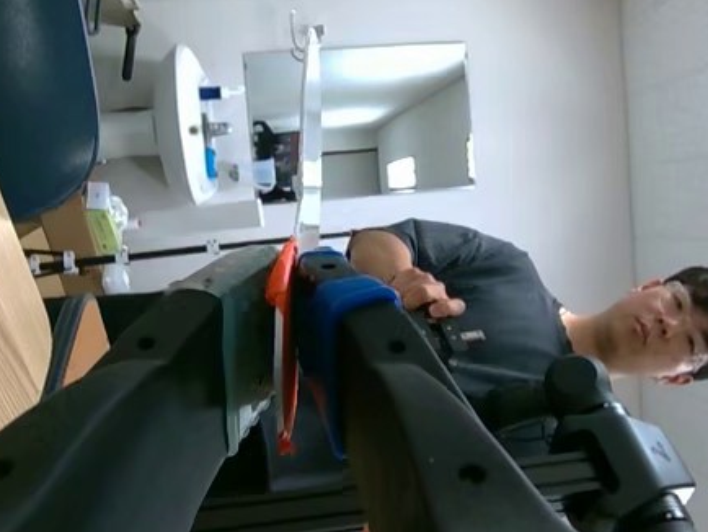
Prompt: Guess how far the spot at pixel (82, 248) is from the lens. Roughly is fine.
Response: 190 centimeters

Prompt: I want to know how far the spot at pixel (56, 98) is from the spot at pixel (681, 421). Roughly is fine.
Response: 279 centimeters

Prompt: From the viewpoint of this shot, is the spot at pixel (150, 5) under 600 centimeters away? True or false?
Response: True

